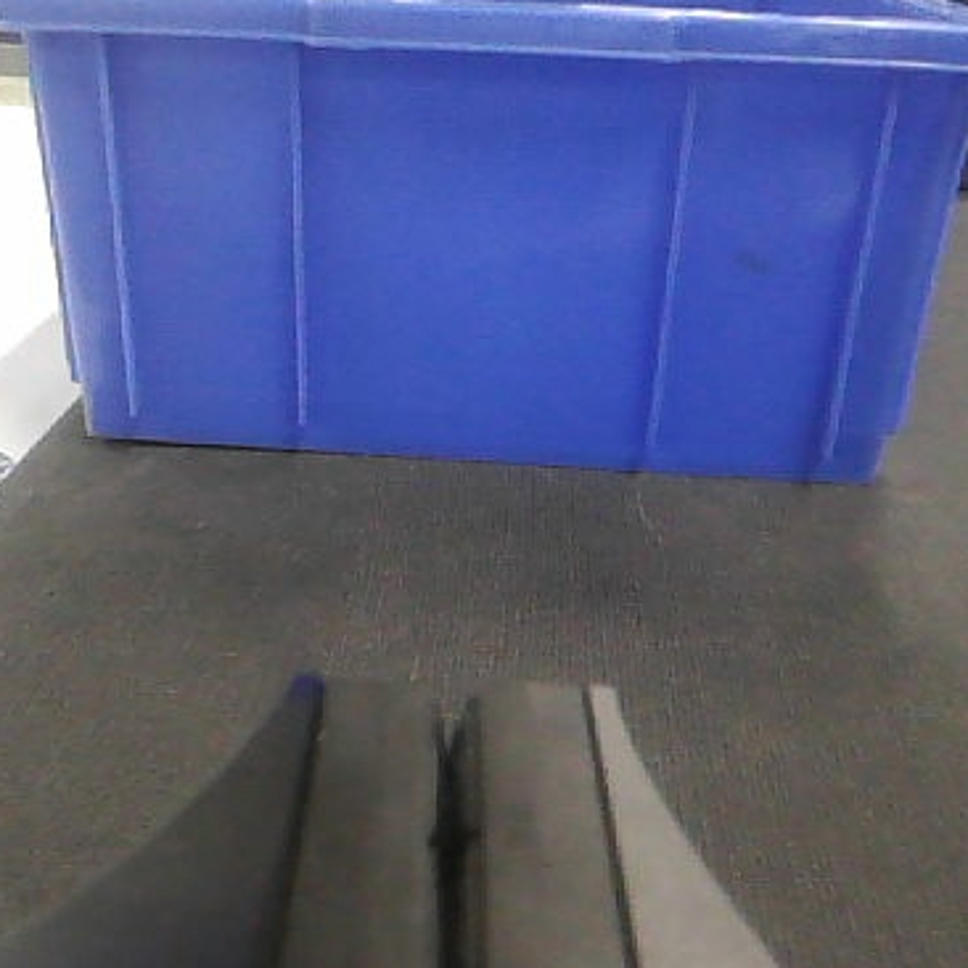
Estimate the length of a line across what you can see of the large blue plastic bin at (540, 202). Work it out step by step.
Real span ≈ 32.6 cm
Edges: (45, 173), (945, 227)
Span in the image = √((945 - 45)² + (227 - 173)²) = 902 px
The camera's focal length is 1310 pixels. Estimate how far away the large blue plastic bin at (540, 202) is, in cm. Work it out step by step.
Depth = focal length × real span / span in the image = 1310 × 32.6 / 902 = 47.3 cm
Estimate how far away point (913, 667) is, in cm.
39.5
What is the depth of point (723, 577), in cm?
44.2
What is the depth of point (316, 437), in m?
0.515
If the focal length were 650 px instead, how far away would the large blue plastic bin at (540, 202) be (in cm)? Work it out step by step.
Depth = focal length × real span / span in the image = 650 × 32.6 / 902 = 23.5 cm
